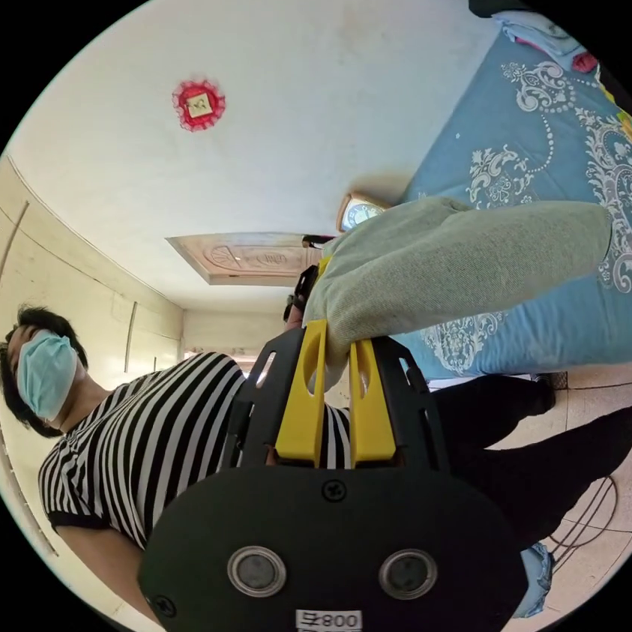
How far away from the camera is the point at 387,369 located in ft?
0.27

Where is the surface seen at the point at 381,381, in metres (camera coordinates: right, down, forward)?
(0.026, 0.026, 0.078)

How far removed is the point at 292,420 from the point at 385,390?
0.120ft

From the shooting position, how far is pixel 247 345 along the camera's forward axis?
246.6cm

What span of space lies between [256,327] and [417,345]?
7.114 feet

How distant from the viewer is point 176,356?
2523mm

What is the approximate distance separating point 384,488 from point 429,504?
0.01m

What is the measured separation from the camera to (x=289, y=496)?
0.04m

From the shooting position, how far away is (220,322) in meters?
2.54

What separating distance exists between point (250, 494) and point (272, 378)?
46mm

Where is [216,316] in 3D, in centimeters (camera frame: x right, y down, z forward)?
(-129.6, -1.4, 256.7)

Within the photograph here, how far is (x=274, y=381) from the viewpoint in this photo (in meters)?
0.08

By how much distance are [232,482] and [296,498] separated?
18 mm

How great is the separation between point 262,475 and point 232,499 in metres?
0.01

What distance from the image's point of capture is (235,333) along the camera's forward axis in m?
2.51

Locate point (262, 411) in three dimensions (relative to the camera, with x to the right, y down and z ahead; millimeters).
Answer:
(-20, 34, 69)

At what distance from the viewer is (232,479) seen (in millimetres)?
44

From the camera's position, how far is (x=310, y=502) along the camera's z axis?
0.128 ft
